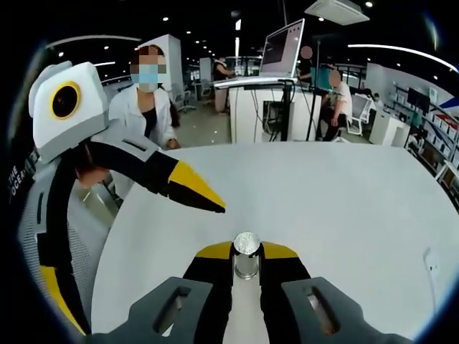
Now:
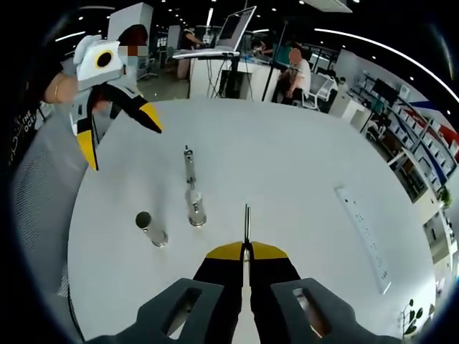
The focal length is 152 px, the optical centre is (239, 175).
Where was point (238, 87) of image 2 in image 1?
[282, 118]
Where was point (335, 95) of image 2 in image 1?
[374, 115]
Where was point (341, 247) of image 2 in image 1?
out of view
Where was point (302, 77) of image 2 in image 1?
[344, 101]
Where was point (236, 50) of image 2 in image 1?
[293, 76]
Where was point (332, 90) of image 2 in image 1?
[371, 110]
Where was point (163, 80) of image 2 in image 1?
[201, 113]
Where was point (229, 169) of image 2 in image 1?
[329, 279]
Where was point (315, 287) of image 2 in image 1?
on the gripper
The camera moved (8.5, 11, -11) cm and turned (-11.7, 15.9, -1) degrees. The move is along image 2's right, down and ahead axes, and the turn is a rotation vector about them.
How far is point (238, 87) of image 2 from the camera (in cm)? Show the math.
Same point in image 1: (282, 118)
Lens distortion: too large to triangulate
Depth ≈ 202.1 cm
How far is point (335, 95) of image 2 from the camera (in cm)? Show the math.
Same point in image 1: (374, 115)
Lens distortion: too large to triangulate
Depth ≈ 255.0 cm
